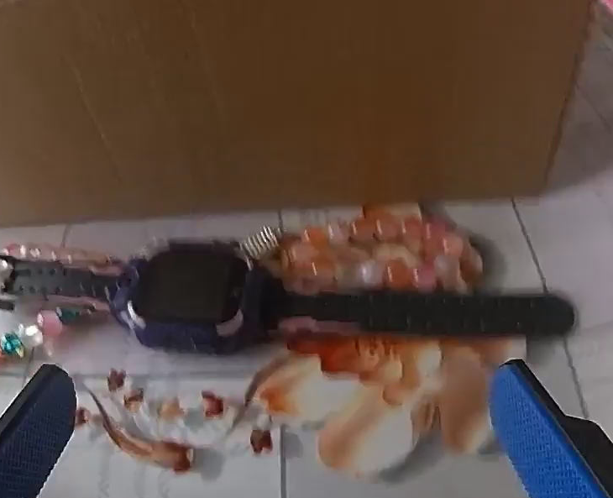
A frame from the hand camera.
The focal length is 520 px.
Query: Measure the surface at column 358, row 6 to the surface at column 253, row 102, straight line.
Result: Approximately 5.5 cm
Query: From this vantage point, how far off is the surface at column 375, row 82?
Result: Approximately 17.8 cm
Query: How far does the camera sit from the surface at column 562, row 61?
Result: Approximately 16.5 cm
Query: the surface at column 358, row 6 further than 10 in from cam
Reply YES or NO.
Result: NO
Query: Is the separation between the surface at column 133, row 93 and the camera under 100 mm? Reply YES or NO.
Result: NO
